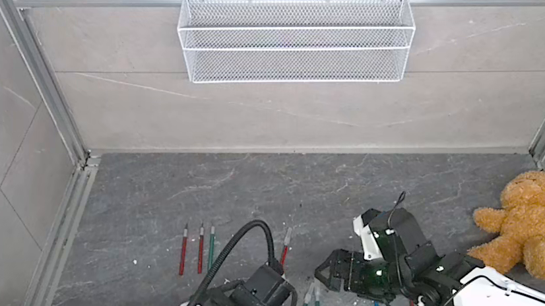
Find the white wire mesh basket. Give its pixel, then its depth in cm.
(222, 45), 89.6 cm
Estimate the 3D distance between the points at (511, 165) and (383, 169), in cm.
33.9
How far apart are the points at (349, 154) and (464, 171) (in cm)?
29.0
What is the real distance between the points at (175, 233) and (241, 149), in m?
0.30
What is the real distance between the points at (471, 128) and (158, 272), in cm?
83.6
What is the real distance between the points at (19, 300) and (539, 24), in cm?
124.0
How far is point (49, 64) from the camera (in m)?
1.07
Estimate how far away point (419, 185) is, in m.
1.17
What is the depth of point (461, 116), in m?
1.19
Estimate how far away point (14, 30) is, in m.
0.97
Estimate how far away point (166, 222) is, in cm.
109.6
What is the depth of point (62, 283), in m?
1.00
